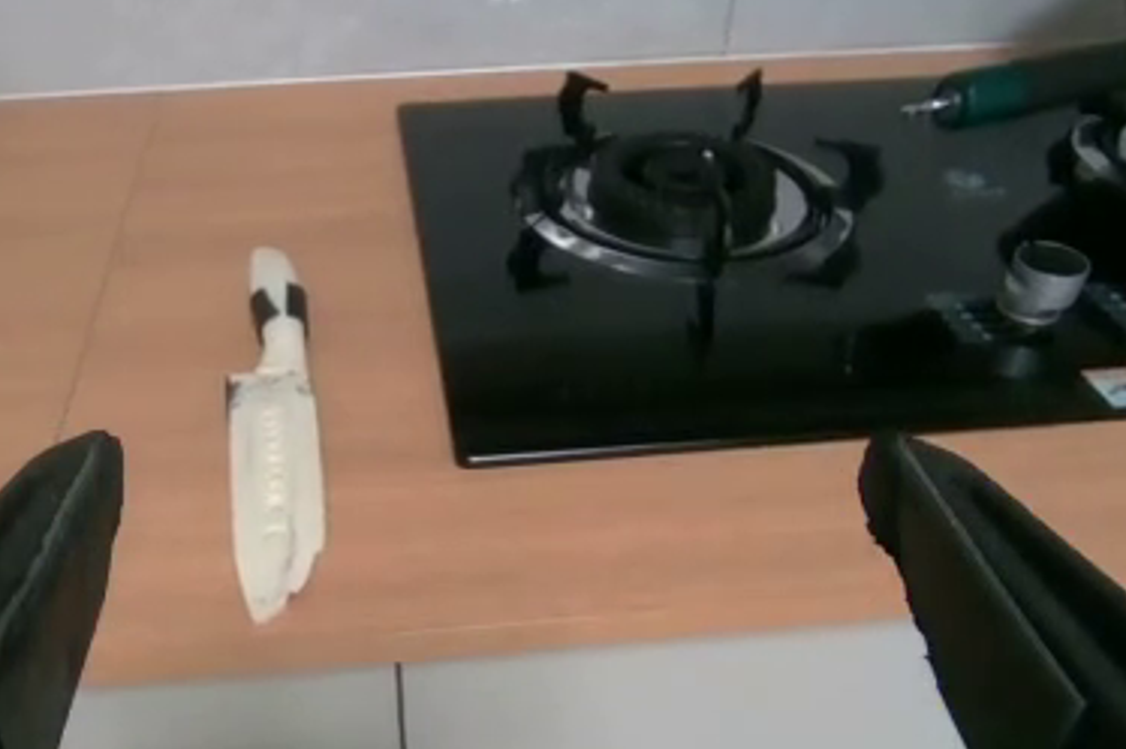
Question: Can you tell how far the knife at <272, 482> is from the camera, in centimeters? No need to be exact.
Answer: 42 cm.

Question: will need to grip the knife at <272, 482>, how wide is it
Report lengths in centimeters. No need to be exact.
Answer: 4 cm.

